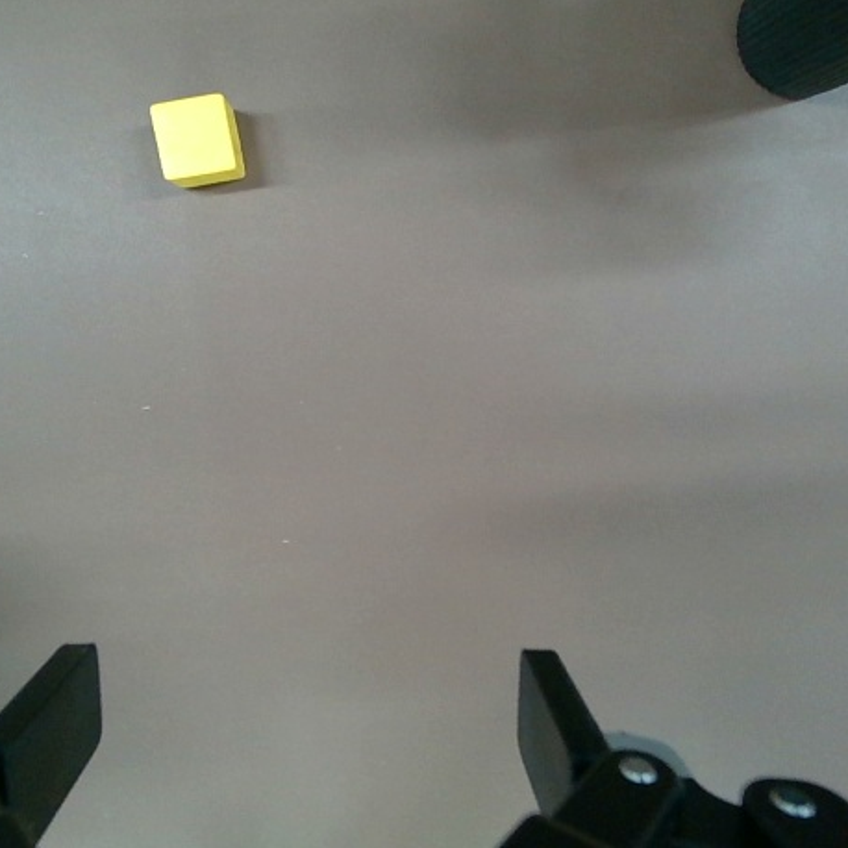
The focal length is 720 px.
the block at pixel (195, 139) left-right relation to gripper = Left
